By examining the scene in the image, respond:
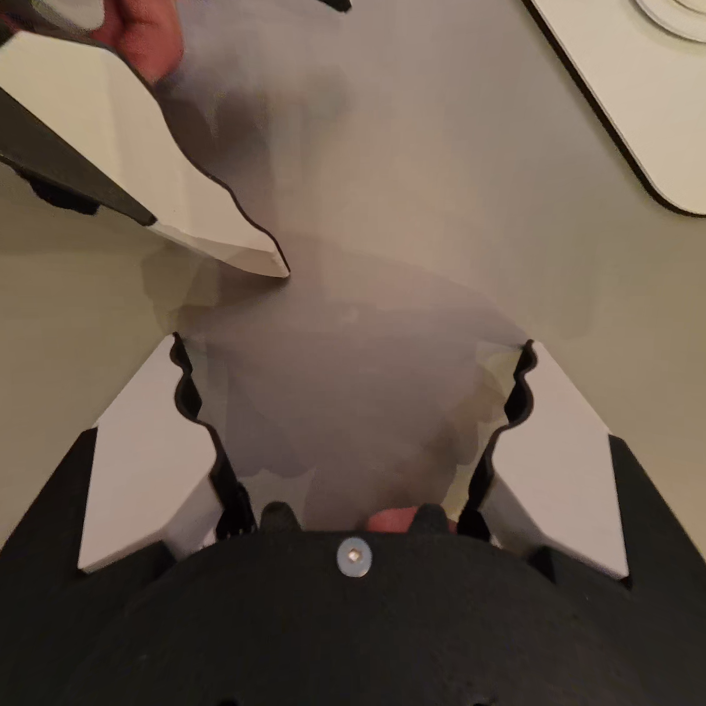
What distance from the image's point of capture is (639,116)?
0.480 ft

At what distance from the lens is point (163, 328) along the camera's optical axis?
0.460 ft

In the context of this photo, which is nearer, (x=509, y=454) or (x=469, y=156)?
(x=509, y=454)

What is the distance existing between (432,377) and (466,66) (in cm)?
16.1

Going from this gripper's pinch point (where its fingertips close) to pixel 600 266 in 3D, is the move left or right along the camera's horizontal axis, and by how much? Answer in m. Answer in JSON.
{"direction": "right", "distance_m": 0.120}

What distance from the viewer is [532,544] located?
5.8 centimetres

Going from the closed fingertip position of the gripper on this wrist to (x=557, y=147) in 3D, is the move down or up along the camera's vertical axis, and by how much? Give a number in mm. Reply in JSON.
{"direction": "up", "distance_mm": 89}

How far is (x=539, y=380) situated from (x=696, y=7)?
213 mm

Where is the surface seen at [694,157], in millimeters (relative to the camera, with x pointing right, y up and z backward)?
(167, 95, -145)

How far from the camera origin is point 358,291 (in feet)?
0.47

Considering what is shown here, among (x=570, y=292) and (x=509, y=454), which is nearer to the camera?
(x=509, y=454)

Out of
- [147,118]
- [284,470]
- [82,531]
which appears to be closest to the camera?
[82,531]

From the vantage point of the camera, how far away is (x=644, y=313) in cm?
14.2

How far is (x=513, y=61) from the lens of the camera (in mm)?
154

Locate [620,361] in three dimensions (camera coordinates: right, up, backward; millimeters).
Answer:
(126, -4, -140)

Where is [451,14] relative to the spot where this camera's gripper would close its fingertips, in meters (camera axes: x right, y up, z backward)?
(0.051, 0.163, -0.003)

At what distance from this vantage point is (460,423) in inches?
5.39

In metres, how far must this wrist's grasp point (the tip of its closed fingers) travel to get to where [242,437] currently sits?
0.08

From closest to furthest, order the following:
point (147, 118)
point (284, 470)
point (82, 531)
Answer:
1. point (82, 531)
2. point (147, 118)
3. point (284, 470)

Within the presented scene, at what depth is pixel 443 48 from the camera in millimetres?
154

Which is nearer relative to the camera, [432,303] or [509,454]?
[509,454]

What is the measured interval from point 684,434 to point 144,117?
9.52 inches

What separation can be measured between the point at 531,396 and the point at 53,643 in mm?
112

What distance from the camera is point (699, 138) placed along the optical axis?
0.477ft

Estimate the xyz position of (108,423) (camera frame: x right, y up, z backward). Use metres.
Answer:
(-0.065, -0.019, -0.079)

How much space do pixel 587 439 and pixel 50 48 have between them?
0.531ft

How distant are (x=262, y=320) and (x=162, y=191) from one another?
0.06 metres
